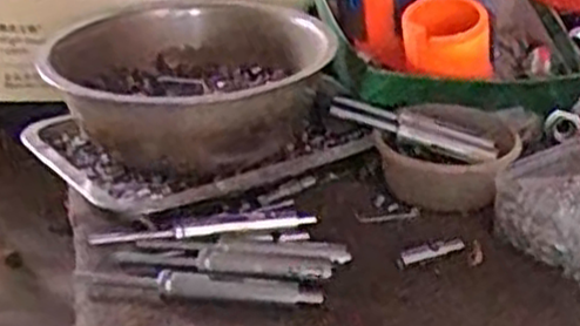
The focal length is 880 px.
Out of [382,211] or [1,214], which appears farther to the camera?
[1,214]

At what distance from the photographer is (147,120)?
2.070 ft

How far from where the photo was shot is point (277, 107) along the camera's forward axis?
63.6 cm

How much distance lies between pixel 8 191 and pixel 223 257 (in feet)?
3.432

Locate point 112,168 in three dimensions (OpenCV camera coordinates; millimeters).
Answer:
(-135, 4, 693)

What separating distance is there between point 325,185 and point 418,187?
0.272ft

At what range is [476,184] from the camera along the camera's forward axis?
64.9cm

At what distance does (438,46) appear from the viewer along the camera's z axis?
2.371 ft

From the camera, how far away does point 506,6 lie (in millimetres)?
822

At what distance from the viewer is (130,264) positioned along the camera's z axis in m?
0.606

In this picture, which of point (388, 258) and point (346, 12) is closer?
point (388, 258)

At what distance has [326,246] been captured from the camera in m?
0.616

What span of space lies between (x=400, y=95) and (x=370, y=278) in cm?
19.7

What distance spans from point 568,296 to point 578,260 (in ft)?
0.081

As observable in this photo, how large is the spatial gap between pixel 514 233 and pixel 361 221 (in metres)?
0.117

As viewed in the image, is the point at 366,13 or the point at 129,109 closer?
the point at 129,109

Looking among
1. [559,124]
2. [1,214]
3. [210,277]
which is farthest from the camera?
[1,214]

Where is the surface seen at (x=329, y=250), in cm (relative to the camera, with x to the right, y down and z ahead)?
(2.7, 6.1, 61.3)

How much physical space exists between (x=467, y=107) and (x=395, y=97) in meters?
0.062

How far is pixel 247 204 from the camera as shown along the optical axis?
2.216 ft

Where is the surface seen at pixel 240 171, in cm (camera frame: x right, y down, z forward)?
(-3.7, 0.7, 68.0)

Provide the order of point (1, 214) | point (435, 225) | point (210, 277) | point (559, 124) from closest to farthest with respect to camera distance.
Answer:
point (210, 277) → point (435, 225) → point (559, 124) → point (1, 214)

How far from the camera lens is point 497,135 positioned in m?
0.714
